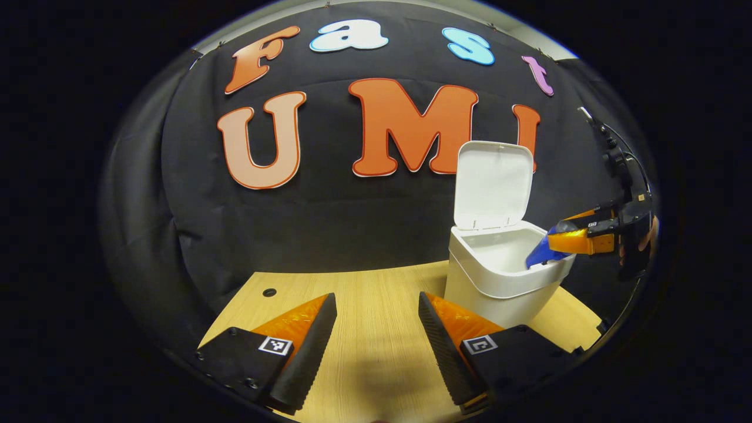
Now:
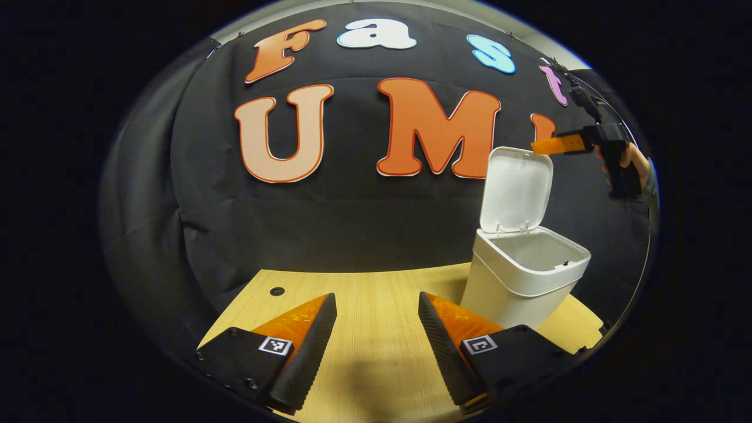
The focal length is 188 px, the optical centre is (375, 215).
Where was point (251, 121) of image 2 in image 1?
[232, 131]
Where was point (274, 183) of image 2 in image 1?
[258, 189]
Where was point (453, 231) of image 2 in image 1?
[436, 227]
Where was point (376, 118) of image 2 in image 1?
[349, 121]
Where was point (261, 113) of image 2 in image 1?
[241, 122]
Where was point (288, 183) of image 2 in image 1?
[271, 189]
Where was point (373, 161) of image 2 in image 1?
[349, 162]
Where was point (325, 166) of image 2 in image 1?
[304, 170]
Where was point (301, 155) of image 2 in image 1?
[280, 161]
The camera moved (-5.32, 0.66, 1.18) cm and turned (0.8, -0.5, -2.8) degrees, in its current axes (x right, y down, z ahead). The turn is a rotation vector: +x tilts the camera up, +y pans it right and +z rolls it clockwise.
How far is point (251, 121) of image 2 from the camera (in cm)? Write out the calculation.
Match in image 1: (232, 131)
Lens distortion: too large to triangulate
Estimated depth ≈ 37.5 cm
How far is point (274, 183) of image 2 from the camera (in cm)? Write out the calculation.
Match in image 1: (258, 189)
Lens distortion: too large to triangulate
Estimated depth ≈ 46.9 cm
